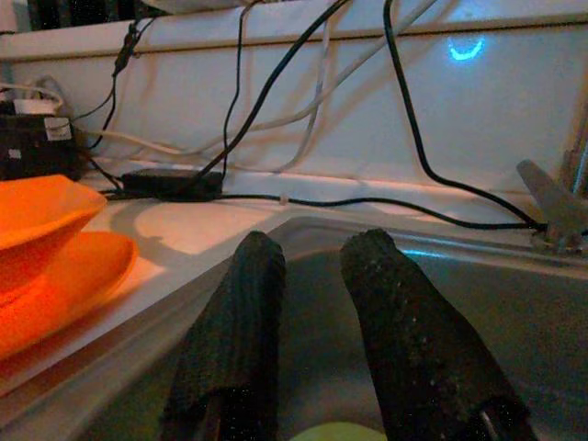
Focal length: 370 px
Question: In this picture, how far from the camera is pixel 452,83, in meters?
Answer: 0.368 m

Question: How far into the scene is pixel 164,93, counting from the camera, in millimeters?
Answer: 524 mm

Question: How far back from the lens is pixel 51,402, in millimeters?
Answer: 162 mm

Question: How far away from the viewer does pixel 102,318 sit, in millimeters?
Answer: 228 mm

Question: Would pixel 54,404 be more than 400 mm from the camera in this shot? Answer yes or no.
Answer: no

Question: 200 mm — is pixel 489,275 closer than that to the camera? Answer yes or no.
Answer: no

